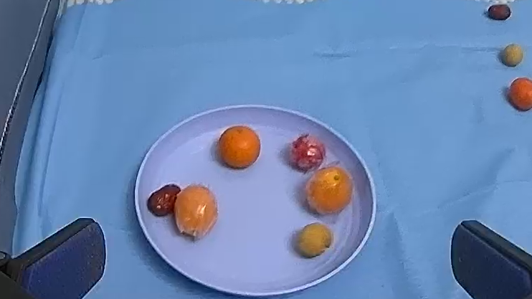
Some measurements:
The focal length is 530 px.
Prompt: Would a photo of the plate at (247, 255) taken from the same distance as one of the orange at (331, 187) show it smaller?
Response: no

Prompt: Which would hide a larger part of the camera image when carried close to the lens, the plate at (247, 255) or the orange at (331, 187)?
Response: the plate

